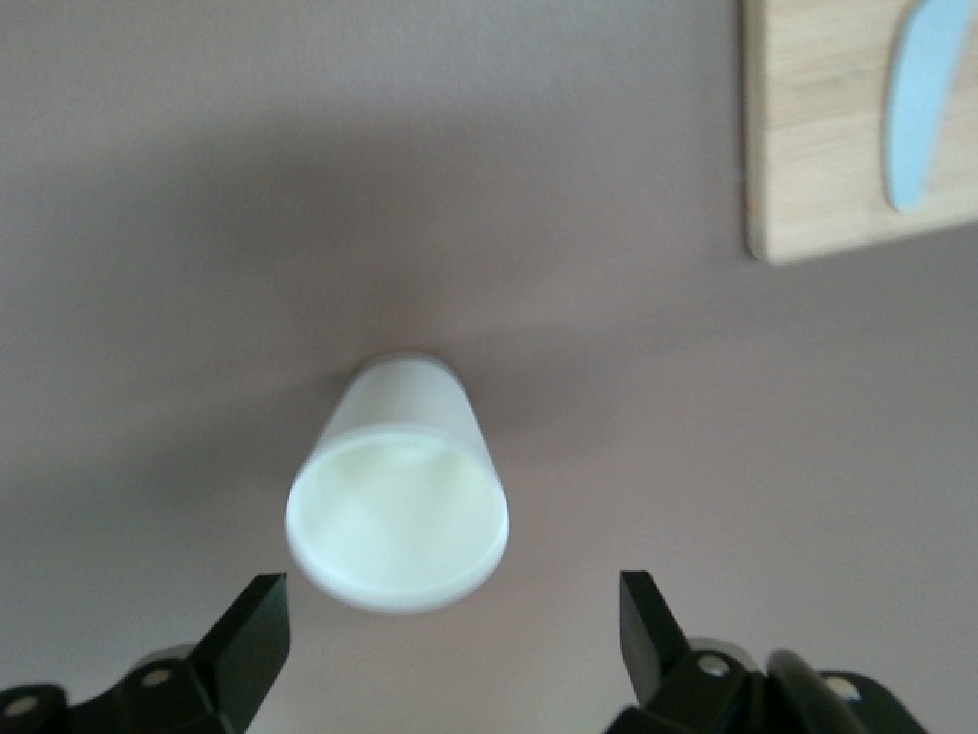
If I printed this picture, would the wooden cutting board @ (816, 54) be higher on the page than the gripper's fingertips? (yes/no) yes
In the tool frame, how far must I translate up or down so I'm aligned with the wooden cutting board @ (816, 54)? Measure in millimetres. up: 171 mm
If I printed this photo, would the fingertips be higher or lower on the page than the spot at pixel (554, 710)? higher
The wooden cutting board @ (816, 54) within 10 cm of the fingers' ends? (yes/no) no
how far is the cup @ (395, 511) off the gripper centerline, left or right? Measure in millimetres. left: 31 mm
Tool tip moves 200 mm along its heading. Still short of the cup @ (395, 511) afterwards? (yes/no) no
